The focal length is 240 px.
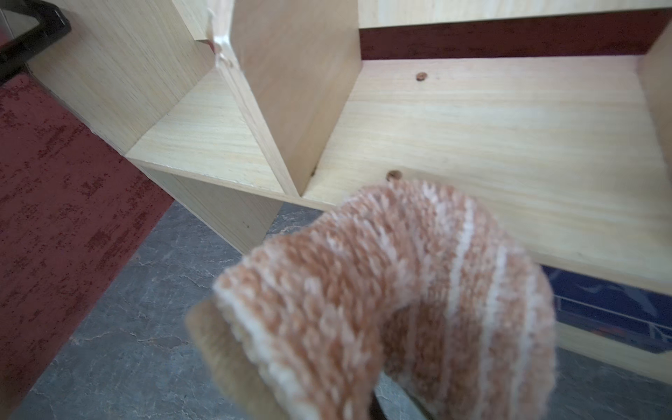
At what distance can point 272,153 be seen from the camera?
0.405ft

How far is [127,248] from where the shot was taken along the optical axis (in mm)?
537

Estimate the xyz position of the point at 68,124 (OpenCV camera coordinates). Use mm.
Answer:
(-472, -136, 420)

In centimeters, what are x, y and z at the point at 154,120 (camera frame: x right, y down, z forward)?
(-17.9, -8.1, 23.7)

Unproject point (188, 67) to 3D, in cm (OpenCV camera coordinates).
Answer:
(-15.6, -14.1, 25.6)

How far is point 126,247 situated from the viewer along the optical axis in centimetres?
53.5

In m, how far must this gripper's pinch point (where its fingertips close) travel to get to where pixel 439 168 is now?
0.107

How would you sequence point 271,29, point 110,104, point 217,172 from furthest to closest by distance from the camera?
1. point 110,104
2. point 217,172
3. point 271,29

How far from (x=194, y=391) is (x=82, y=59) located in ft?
1.250

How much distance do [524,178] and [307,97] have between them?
0.126m

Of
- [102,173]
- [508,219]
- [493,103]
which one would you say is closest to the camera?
[508,219]

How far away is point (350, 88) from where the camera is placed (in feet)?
0.627

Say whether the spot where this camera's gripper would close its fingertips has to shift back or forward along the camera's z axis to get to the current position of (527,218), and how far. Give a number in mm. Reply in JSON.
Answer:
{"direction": "forward", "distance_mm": 22}

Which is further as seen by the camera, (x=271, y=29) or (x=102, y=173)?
(x=102, y=173)

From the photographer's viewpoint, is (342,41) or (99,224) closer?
(342,41)

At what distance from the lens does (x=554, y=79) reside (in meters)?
0.157

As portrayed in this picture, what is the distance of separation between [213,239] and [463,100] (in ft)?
1.521

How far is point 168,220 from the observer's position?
52.0cm

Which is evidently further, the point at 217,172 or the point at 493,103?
the point at 217,172

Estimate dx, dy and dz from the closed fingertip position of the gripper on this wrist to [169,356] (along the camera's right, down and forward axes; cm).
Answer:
(-25.4, 16.7, 27.0)

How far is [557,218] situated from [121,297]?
2.031 ft

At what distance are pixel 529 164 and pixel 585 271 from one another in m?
0.055

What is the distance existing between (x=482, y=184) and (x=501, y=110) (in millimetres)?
59

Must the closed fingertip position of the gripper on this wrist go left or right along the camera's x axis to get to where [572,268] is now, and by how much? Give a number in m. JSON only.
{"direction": "right", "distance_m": 0.108}

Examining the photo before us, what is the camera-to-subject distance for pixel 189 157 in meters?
0.198

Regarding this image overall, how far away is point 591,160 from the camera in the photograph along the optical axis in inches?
4.90

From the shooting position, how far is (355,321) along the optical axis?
0.064 m
